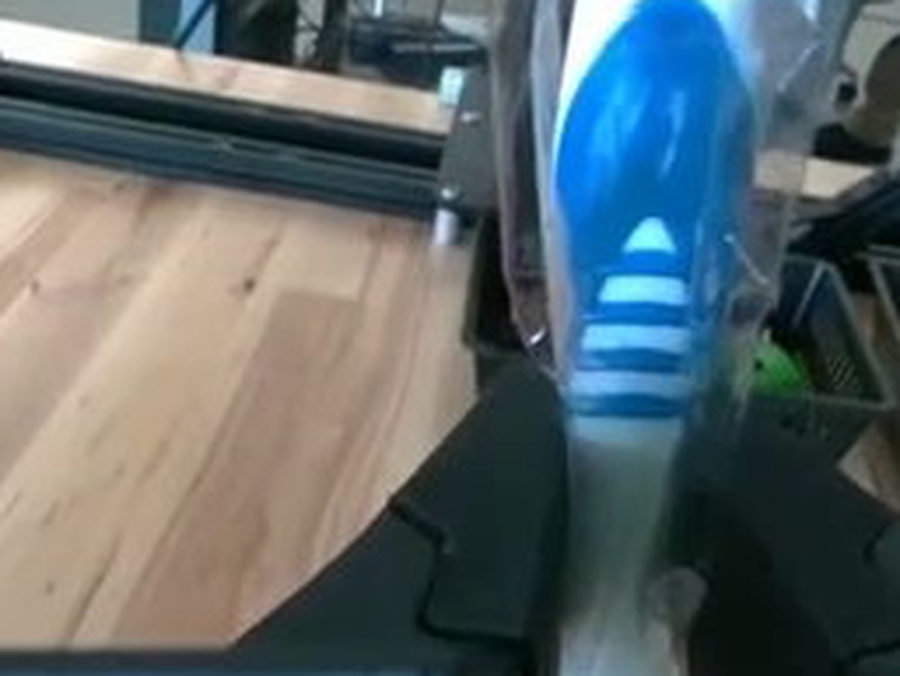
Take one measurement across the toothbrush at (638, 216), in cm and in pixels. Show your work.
Real size ≈ 1.4 cm
Edge pixels: (551, 211), (736, 223)
Size in pixels = √((736 - 551)² + (223 - 211)²) = 185 px
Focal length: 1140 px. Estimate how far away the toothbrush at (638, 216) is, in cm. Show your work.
Depth = focal length × real size / size in pixels = 1140 × 1.4 / 185 = 8.6 cm
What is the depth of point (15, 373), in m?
0.43
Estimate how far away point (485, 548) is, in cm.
7.0
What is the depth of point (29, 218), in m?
0.53
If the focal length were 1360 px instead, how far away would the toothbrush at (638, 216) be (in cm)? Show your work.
Depth = focal length × real size / size in pixels = 1360 × 1.4 / 185 = 10.3 cm
